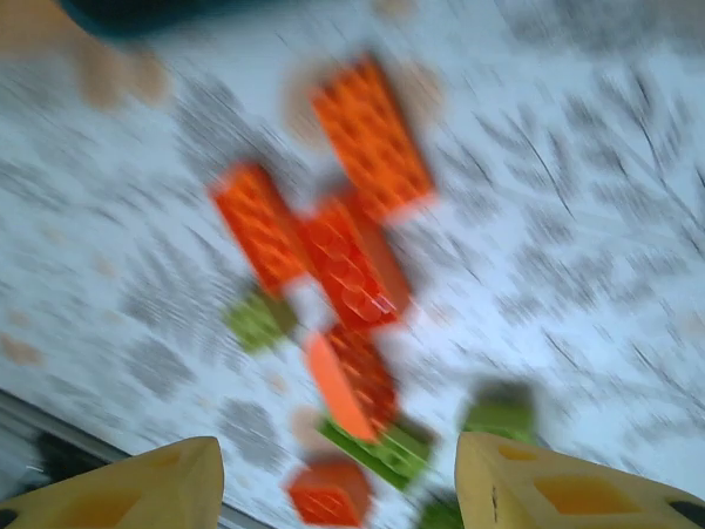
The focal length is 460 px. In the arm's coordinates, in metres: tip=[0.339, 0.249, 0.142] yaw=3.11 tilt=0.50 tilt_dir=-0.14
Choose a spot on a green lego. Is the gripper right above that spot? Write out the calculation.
Green lego: pixel (261, 319)
Going straight down, the gripper lands at: (476, 260)
Gap right in the picture ~ -0.106 m
Gap up in the picture ~ -0.044 m
Picture right, in the arm's axes = (cos(yaw), sin(yaw)) = (cos(3.11), sin(3.11)) = (-1.000, 0.032)
Picture up, in the arm's axes = (-sin(yaw), cos(yaw)) = (-0.032, -1.000)
Move = gap right * picture right + gap up * picture up = -0.106 * (-1.000, 0.032) + (-0.044) * (-0.032, -1.000) = (0.107, 0.041) m
Goal = tip + move = (0.339, 0.249) + (0.107, 0.041) = (0.446, 0.290) m
Distance to move = sqrt(0.107**2 + 0.041**2) = 0.115 m
Lined up (within 0.02 m)? 0.115 >= 0.02, so no
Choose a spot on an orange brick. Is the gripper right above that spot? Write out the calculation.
Orange brick: pixel (357, 110)
Going straight down, the gripper lands at: (476, 260)
Gap right in the picture ~ -0.052 m
Gap up in the picture ~ 0.061 m
Picture right, in the arm's axes = (cos(yaw), sin(yaw)) = (cos(3.11), sin(3.11)) = (-1.000, 0.032)
Picture up, in the arm's axes = (-sin(yaw), cos(yaw)) = (-0.032, -1.000)
Move = gap right * picture right + gap up * picture up = -0.052 * (-1.000, 0.032) + 0.061 * (-0.032, -1.000) = (0.050, -0.063) m
Goal = tip + move = (0.339, 0.249) + (0.050, -0.063) = (0.389, 0.186) m
Distance to move = sqrt(0.050**2 + (-0.063)**2) = 0.080 m
Lined up (within 0.02 m)? 0.080 >= 0.02, so no
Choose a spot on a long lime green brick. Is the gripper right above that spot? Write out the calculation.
Long lime green brick: pixel (398, 456)
Going straight down, the gripper lands at: (476, 260)
Gap right in the picture ~ -0.028 m
Gap up in the picture ~ -0.115 m
Picture right, in the arm's axes = (cos(yaw), sin(yaw)) = (cos(3.11), sin(3.11)) = (-1.000, 0.032)
Picture up, in the arm's axes = (-sin(yaw), cos(yaw)) = (-0.032, -1.000)
Move = gap right * picture right + gap up * picture up = -0.028 * (-1.000, 0.032) + (-0.115) * (-0.032, -1.000) = (0.032, 0.114) m
Goal = tip + move = (0.339, 0.249) + (0.032, 0.114) = (0.371, 0.363) m
Distance to move = sqrt(0.032**2 + 0.114**2) = 0.118 m
Lined up (within 0.02 m)? 0.118 >= 0.02, so no
